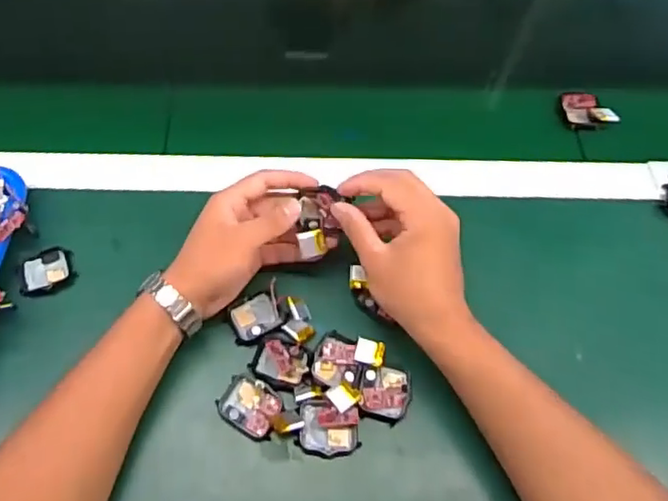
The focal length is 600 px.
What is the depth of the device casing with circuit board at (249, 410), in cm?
46.1
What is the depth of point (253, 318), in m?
0.491
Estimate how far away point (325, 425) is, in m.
0.441
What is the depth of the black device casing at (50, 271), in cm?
52.9
